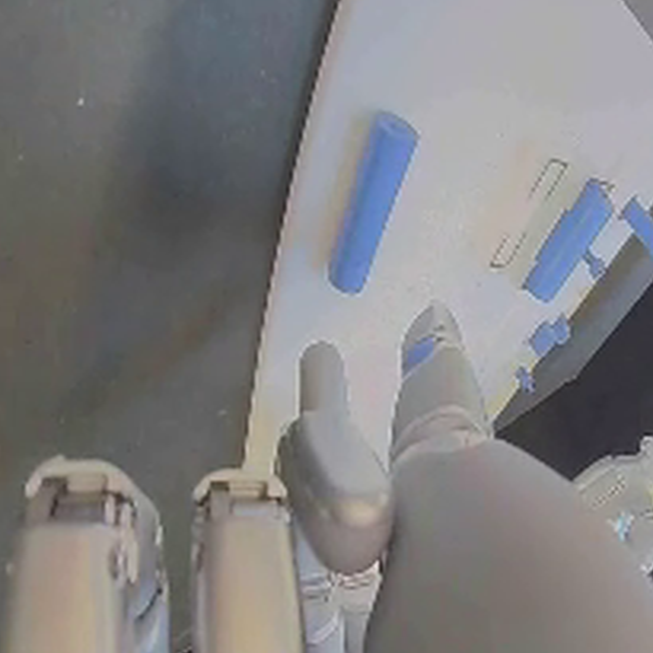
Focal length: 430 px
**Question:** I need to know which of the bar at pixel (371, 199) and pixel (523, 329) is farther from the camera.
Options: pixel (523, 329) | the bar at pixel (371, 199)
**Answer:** pixel (523, 329)

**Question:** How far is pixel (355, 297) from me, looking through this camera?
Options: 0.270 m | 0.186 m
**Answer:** 0.186 m

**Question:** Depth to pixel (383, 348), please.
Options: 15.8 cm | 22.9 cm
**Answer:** 22.9 cm

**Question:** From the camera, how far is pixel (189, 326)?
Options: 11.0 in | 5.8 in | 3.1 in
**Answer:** 5.8 in

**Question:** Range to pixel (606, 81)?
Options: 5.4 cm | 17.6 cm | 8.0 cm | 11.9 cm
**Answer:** 17.6 cm

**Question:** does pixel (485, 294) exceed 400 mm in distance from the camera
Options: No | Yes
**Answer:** No

